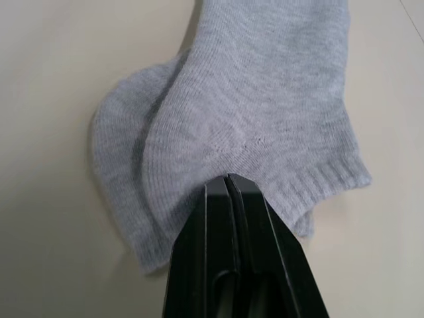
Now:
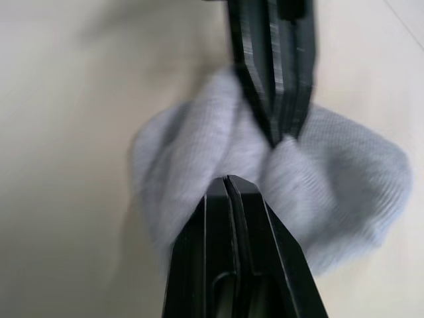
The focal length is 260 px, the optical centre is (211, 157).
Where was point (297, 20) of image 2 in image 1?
moved
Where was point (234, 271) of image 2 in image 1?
on the gripper
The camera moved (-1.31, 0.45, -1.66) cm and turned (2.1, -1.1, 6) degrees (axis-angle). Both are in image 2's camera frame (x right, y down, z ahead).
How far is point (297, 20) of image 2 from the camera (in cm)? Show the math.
In image 1: it moved, so can't triangulate
Depth ~ 9.8 cm
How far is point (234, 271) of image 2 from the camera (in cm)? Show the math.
In image 1: it moves with the camera, so can't triangulate
Depth ~ 5.6 cm
